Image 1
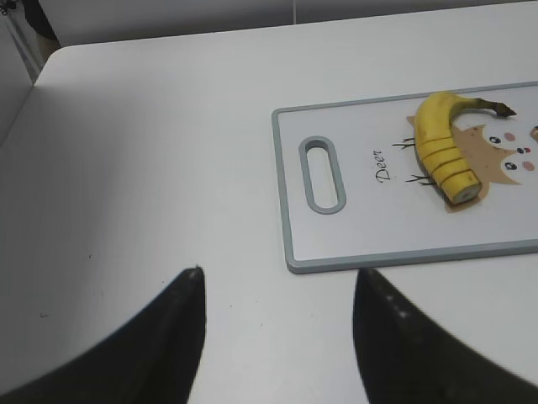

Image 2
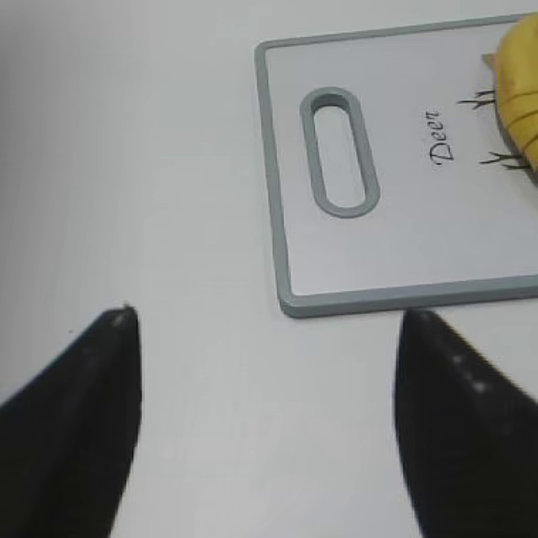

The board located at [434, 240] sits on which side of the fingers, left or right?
To reach the board located at [434, 240], the hand has to go right.
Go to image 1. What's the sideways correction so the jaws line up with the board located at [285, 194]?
Lining my fingers up with the board located at [285, 194] takes a sideways move of 0.5 in to the right.
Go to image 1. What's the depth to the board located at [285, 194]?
The image puts the board located at [285, 194] at a depth of 17.1 in.
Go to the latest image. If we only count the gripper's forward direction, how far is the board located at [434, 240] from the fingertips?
Along the gripper's pointing direction, the board located at [434, 240] lies ahead of the fingertips by 10.2 in.
